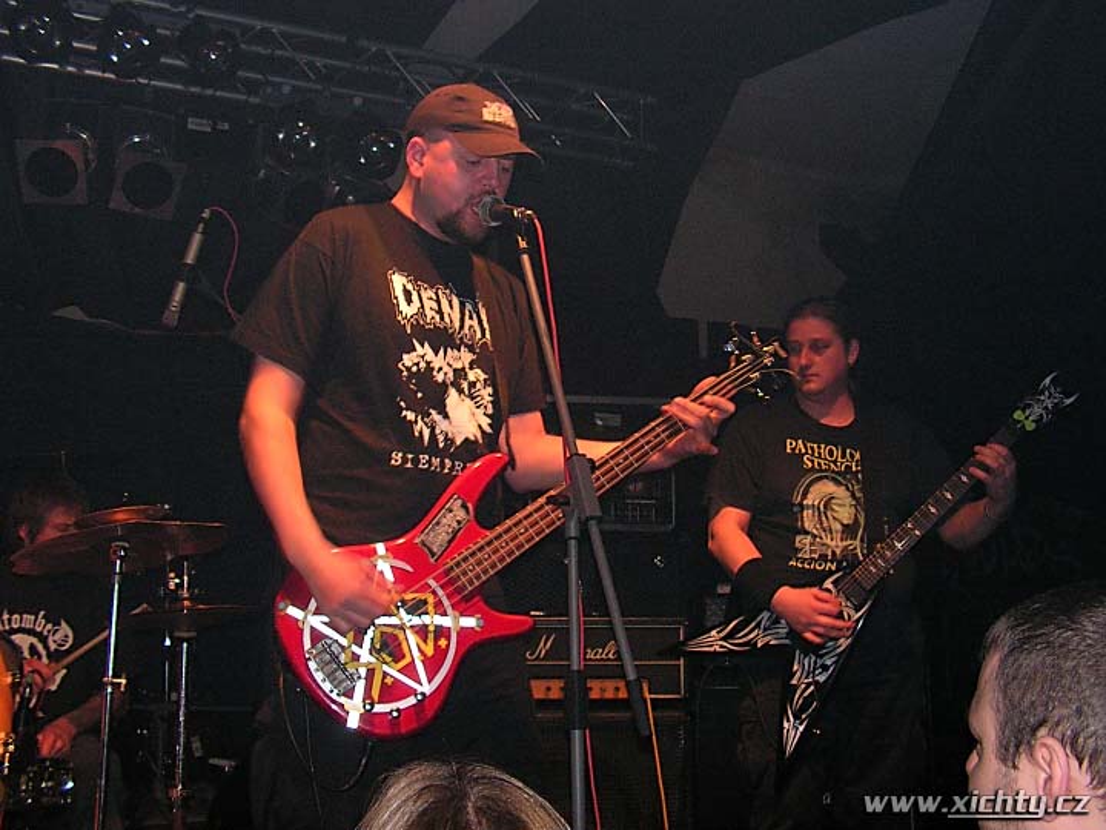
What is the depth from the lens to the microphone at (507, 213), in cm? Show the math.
Edges: (480, 203), (536, 222)
Physical span across the view: about 9.6 cm
Span in pixels = sqrt((536 - 480)^2 + (222 - 203)^2) = 59 px
Focal length: about 1210 px
Distance from the camera = focal length * physical span / span in pixels = 1210 * 9.6 / 59 = 196.9 cm
